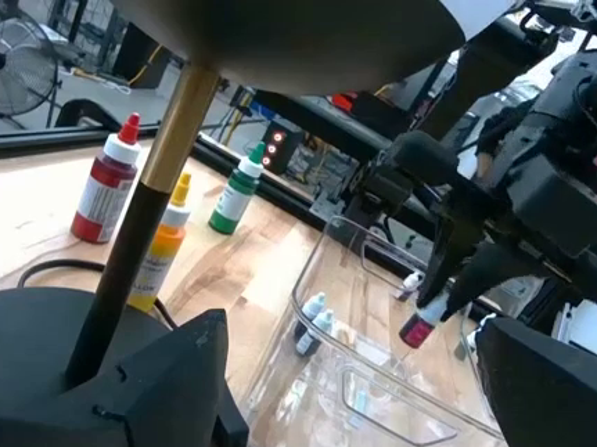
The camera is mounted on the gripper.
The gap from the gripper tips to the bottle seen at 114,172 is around 0.35 m.
